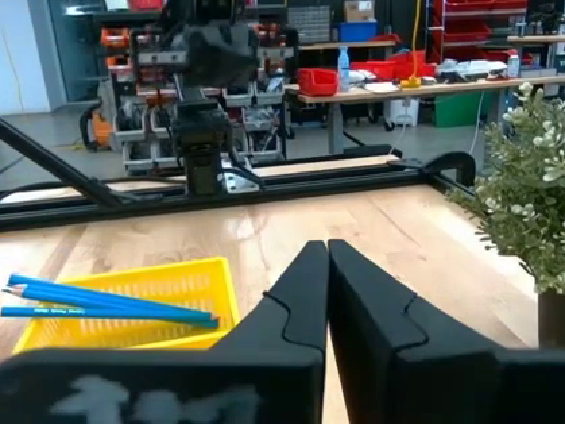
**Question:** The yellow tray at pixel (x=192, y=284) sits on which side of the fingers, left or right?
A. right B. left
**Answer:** B

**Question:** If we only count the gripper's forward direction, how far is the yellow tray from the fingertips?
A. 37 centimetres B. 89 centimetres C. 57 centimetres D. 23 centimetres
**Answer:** D

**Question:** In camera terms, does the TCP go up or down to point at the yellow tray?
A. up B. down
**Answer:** B

